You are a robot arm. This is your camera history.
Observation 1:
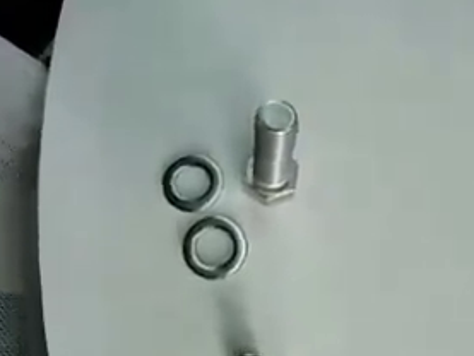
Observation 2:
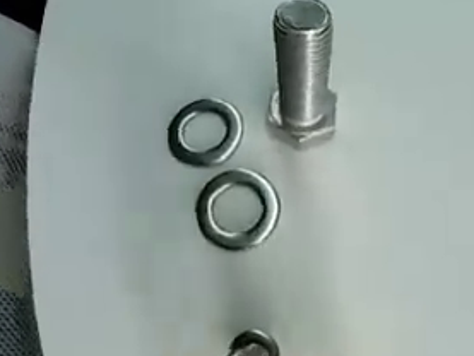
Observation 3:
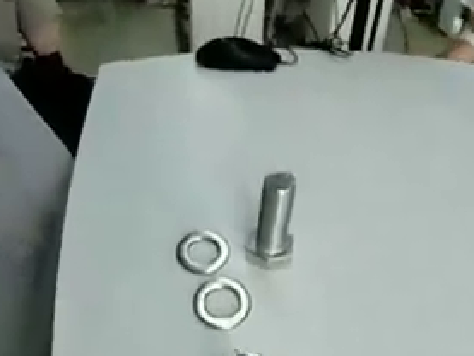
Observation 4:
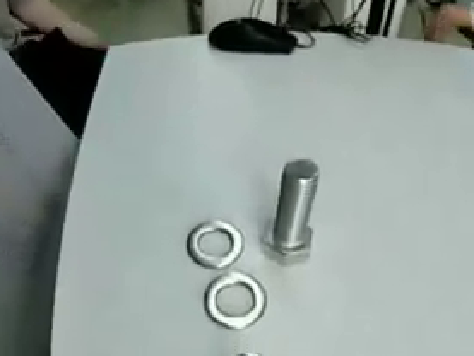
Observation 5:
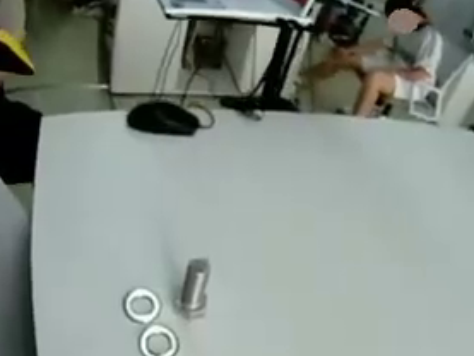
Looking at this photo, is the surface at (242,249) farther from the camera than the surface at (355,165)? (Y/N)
N

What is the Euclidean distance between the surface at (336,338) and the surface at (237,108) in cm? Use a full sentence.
The segment joining the surface at (336,338) and the surface at (237,108) has a length of 44.6 cm.

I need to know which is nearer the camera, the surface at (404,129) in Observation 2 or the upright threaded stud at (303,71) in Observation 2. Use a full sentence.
Checking the surface at (404,129) in Observation 2 against the upright threaded stud at (303,71) in Observation 2, the one with less depth is the upright threaded stud at (303,71) in Observation 2.

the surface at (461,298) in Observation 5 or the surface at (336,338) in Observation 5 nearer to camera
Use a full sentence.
In the depth comparison of the surface at (461,298) in Observation 5 and the surface at (336,338) in Observation 5, the closer one is the surface at (336,338) in Observation 5.

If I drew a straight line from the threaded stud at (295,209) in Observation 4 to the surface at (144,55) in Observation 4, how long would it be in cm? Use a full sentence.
The direct distance between the threaded stud at (295,209) in Observation 4 and the surface at (144,55) in Observation 4 works out to 33.3 cm.

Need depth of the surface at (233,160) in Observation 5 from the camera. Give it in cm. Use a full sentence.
The distance between the lens and the surface at (233,160) in Observation 5 is 53.4 cm.

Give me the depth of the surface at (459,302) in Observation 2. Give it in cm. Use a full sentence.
From where the picture was taken, the surface at (459,302) in Observation 2 is about 12.8 cm away.

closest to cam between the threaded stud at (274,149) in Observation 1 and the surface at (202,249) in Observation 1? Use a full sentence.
Out of the threaded stud at (274,149) in Observation 1 and the surface at (202,249) in Observation 1, closest to the camera is the threaded stud at (274,149) in Observation 1.

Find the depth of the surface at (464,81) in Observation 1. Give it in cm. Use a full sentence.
In camera coordinates, the surface at (464,81) in Observation 1 has a depth of 24.9 cm.

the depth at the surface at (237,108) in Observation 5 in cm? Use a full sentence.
Measured from the camera, the surface at (237,108) in Observation 5 is 66.0 cm away.

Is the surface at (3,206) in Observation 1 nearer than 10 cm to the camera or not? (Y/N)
N

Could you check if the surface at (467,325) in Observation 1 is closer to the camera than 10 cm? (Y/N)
N

